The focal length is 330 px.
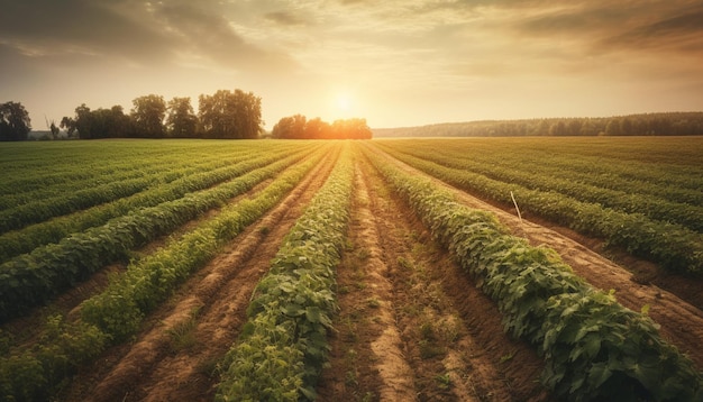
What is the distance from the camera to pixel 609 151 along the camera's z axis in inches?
2034

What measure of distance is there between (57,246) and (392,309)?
29.1ft

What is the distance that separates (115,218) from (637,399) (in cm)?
1559

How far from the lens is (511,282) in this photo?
6.70 metres

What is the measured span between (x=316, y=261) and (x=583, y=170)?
3164cm

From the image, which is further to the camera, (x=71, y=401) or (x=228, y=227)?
(x=228, y=227)

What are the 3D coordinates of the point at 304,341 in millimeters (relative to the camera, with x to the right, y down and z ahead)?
(-762, 2305, 5402)

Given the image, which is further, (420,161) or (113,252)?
(420,161)

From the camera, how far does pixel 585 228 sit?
13.3 metres

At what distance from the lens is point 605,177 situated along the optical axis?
80.6 feet

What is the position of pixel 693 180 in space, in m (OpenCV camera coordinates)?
(23.22, -1.41, 22.44)

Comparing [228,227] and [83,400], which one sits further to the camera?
[228,227]

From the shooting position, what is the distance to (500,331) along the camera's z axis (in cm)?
668

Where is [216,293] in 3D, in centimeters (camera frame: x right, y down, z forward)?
(-352, 241, 860)

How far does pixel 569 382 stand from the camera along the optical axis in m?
4.64

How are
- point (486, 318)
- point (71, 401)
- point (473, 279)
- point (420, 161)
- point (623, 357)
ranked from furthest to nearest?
1. point (420, 161)
2. point (473, 279)
3. point (486, 318)
4. point (71, 401)
5. point (623, 357)

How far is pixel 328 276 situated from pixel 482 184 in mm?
17558

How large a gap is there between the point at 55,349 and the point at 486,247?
356 inches

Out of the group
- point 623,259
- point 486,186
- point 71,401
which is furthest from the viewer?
point 486,186

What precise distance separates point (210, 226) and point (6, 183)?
16867mm

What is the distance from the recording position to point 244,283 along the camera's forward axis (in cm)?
913

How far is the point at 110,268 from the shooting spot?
9617 mm

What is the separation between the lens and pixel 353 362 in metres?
6.14
